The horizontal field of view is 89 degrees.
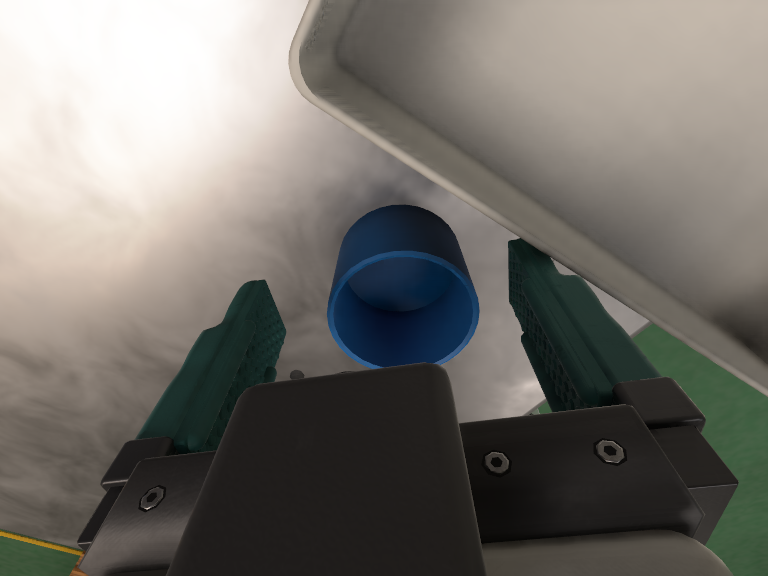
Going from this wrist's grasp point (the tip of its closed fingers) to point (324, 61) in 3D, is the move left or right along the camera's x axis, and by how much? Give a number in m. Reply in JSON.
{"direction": "left", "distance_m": 0.023}

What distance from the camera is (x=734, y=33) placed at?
16.7cm

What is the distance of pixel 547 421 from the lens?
0.068 metres

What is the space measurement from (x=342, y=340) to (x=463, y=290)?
0.068 metres

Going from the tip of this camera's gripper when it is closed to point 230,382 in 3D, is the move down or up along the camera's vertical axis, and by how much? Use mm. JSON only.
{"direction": "down", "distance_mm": 27}

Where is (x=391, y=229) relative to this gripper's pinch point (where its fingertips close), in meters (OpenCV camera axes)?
(0.002, -0.028, 0.027)

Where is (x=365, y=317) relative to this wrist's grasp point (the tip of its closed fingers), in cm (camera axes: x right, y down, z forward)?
(-1.3, 1.7, 7.1)

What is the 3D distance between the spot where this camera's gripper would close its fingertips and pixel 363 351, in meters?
0.058

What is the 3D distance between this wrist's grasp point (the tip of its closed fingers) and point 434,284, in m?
0.081

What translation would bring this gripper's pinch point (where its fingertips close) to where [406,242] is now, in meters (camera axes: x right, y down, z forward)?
(0.008, -0.021, 0.014)

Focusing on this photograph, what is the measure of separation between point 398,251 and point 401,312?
85 millimetres

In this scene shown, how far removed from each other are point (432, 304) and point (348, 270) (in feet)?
0.276

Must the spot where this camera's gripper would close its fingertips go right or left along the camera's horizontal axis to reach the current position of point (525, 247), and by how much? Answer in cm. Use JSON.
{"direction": "right", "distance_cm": 4.8}

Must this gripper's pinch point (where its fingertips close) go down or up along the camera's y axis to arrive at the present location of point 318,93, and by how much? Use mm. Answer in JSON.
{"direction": "up", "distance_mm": 52}

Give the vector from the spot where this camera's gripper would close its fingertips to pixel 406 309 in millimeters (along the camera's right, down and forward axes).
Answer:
(12, 13, 86)

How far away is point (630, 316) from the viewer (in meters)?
0.253

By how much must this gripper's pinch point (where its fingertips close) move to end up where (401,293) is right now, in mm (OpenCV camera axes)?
(9, 3, 80)

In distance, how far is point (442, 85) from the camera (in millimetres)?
178

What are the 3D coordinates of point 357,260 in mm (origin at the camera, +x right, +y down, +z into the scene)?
(-12, -12, 172)

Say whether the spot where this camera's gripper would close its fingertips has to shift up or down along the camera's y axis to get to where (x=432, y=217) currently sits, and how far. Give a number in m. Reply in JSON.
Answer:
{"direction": "up", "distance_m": 0.038}
